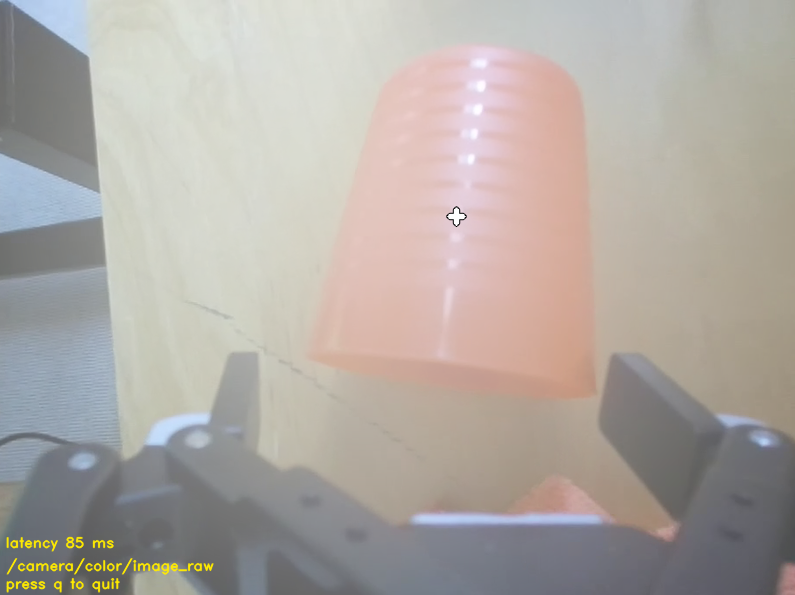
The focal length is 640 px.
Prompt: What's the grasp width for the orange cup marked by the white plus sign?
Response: Best guess: 2.4 inches.

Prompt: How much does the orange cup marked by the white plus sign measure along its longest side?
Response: Maybe 3.9 inches.

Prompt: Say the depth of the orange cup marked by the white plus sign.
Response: The orange cup marked by the white plus sign sits about 5.8 inches away.

